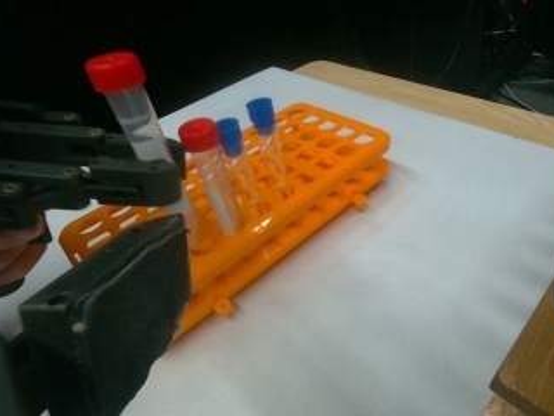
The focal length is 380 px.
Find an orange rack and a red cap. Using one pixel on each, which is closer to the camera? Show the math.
Orange rack: pixel (334, 148), depth ~ 31.2 cm
Red cap: pixel (113, 68), depth ~ 16.1 cm
Depths: 16.1 < 31.2
Closer: red cap
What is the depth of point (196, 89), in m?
1.140
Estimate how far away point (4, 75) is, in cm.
72.6
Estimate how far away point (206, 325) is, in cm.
25.5
